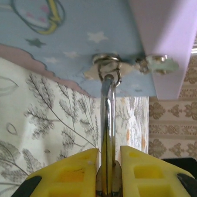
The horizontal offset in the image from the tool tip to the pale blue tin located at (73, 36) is 0.012m to the left.
